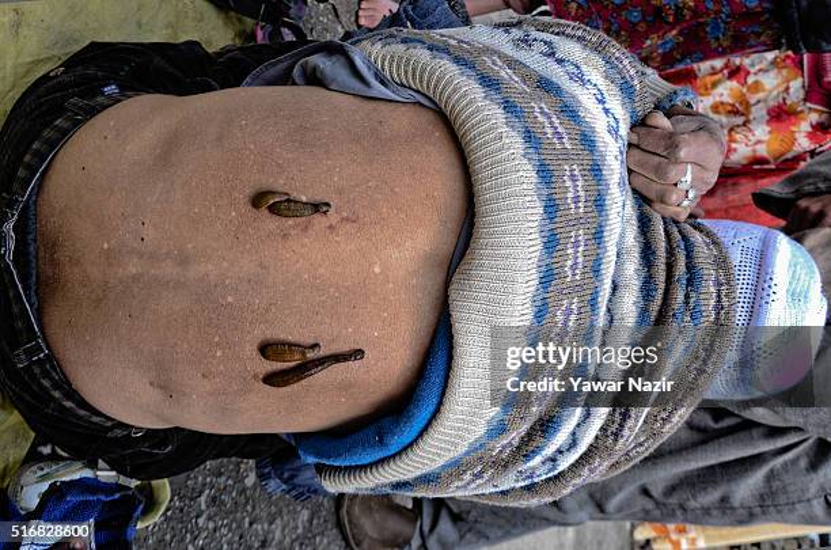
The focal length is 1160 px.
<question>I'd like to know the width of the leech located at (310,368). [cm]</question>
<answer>1.3 cm</answer>
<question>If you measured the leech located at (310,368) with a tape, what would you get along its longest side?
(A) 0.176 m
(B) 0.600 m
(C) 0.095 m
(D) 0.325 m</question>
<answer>C</answer>
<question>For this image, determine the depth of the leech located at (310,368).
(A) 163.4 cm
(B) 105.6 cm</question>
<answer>B</answer>
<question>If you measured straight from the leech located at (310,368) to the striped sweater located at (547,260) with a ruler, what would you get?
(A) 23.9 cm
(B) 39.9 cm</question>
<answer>A</answer>
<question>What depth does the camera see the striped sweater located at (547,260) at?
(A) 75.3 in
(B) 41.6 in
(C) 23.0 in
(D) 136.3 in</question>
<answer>B</answer>
